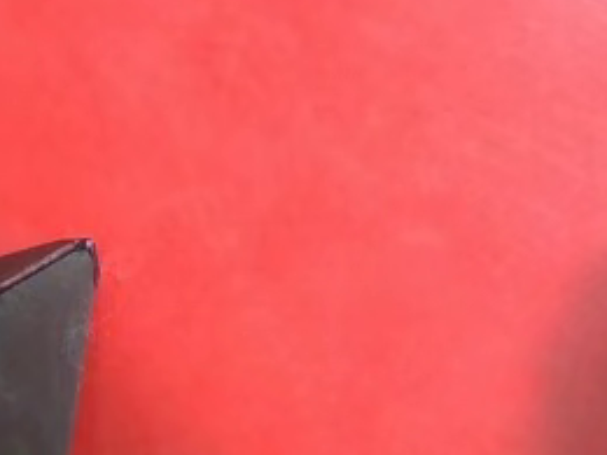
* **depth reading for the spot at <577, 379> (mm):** 104
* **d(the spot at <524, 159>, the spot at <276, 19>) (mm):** 36
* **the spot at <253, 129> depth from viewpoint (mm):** 112
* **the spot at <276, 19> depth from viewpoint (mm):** 116
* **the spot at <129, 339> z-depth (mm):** 104
